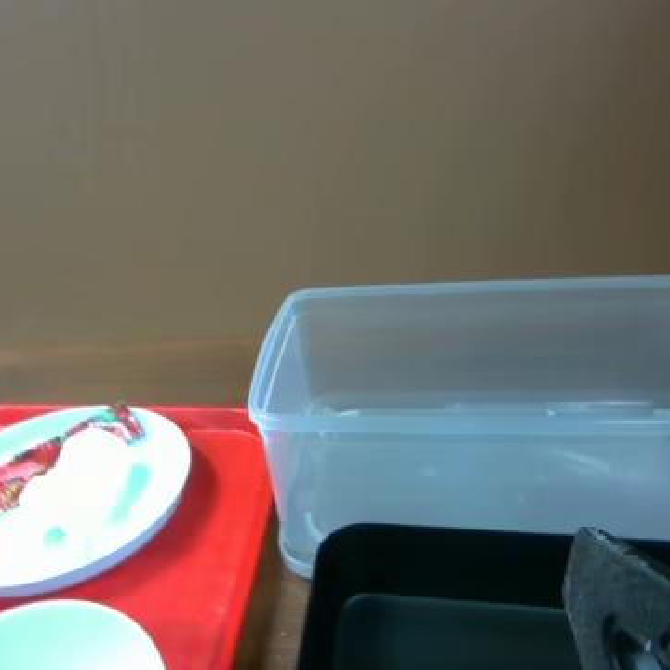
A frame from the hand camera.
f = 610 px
Taken left-right from the claw, the plate at [43, 559] is located 13.9cm left.
The black tray at [436, 598] lies roughly 25.3cm from the fingertips.
The forward distance from the fingertips along the approach axis to the plate at [43, 559] is 19.7cm.
